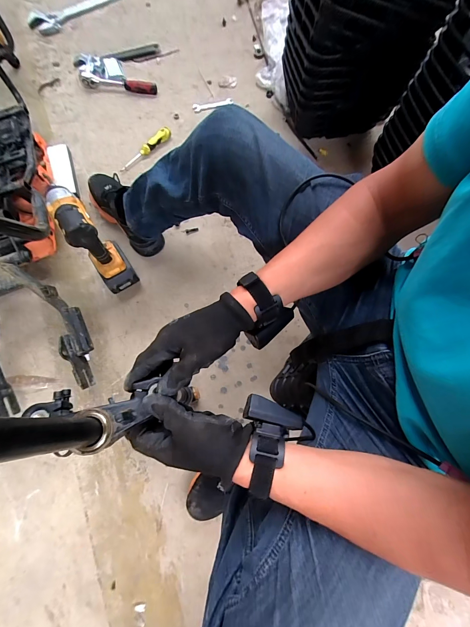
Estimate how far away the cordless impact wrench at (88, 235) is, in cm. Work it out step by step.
Edge pixels: (48, 188), (127, 288)
True size parallel to the image plane ≈ 28.9 cm
Size in pixels = √((127 - 48)² + (288 - 188)²) = 127 px
Focal length ≈ 280 px
Depth = focal length × true size / size in pixels = 280 × 28.9 / 127 = 63.7 cm
